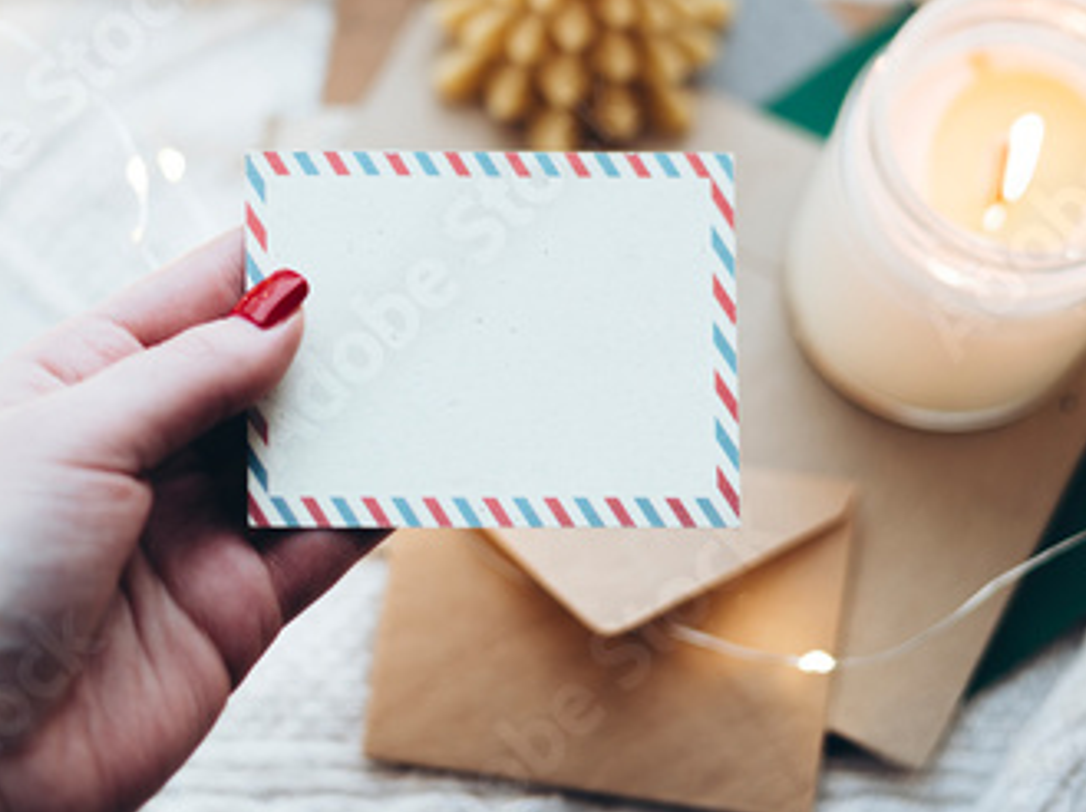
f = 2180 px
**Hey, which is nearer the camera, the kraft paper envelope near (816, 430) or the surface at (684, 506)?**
The surface at (684, 506)

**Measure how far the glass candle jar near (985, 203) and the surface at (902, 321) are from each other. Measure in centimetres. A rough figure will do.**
About 3 cm

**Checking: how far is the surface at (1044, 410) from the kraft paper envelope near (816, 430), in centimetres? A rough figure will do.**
About 5 cm

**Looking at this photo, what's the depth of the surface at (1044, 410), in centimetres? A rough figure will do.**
About 50 cm

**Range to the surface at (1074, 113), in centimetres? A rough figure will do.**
About 47 cm

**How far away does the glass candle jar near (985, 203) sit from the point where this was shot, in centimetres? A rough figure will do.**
About 46 cm

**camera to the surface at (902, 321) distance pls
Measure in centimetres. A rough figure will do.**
About 46 cm

